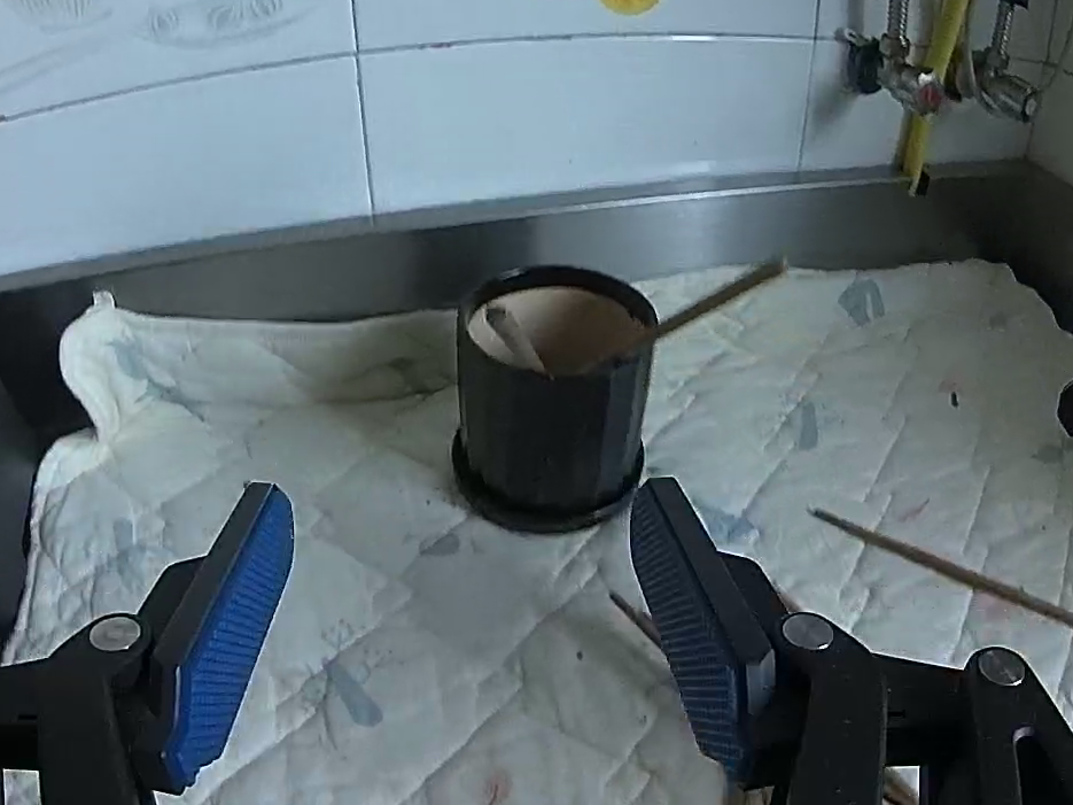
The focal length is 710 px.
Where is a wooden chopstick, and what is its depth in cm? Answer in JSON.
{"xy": [889, 543], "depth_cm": 33.9}
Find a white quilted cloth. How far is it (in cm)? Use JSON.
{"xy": [461, 787], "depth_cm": 25.3}
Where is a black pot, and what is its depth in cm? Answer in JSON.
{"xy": [545, 450], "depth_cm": 35.1}
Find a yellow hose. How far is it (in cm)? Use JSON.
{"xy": [908, 165], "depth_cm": 51.0}
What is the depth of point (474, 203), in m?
0.47
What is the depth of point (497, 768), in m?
0.26
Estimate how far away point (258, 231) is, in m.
0.45
